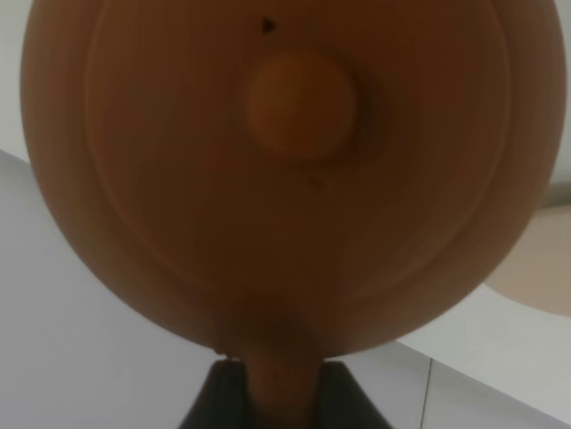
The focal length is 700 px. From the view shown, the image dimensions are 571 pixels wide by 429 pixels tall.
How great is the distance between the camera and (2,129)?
0.984ft

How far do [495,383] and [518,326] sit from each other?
0.08 m

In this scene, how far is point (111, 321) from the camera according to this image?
0.38 metres

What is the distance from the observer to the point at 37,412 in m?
0.38

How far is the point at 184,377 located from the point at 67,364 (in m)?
0.07

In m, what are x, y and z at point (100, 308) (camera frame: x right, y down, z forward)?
(-0.099, 0.050, 0.375)

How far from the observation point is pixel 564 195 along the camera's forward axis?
27.7cm

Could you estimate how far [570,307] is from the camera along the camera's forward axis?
335 millimetres

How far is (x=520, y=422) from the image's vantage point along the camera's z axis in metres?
0.48

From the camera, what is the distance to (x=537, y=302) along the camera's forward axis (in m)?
0.33

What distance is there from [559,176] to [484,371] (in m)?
0.20

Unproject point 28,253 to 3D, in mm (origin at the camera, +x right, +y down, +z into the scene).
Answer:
(-128, 19, 349)

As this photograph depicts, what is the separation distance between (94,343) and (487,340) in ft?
0.71

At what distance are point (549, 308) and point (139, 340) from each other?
21.3cm

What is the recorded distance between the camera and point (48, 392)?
1.239 feet

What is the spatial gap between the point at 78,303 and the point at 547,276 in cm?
23.0

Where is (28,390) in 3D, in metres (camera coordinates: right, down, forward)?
(-0.136, 0.093, 0.373)

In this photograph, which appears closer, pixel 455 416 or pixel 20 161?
pixel 20 161

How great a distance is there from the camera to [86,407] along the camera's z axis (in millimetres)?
388

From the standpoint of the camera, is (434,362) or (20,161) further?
(434,362)
